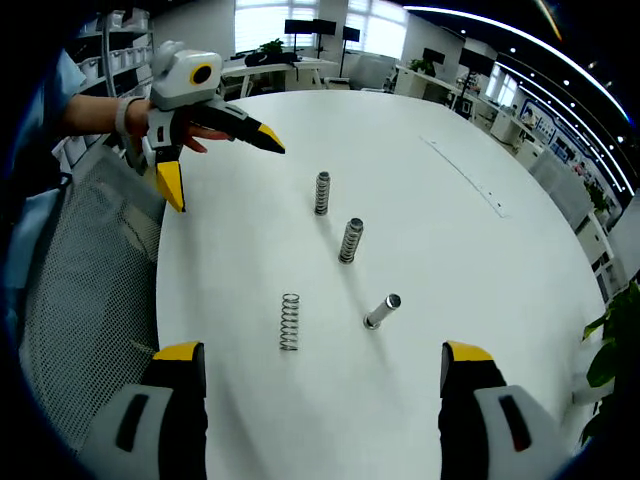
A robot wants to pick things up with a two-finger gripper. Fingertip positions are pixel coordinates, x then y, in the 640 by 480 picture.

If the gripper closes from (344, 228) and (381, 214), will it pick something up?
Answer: No

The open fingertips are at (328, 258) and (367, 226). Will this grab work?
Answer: Yes

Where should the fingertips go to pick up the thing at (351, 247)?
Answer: [[332, 237], [368, 248]]

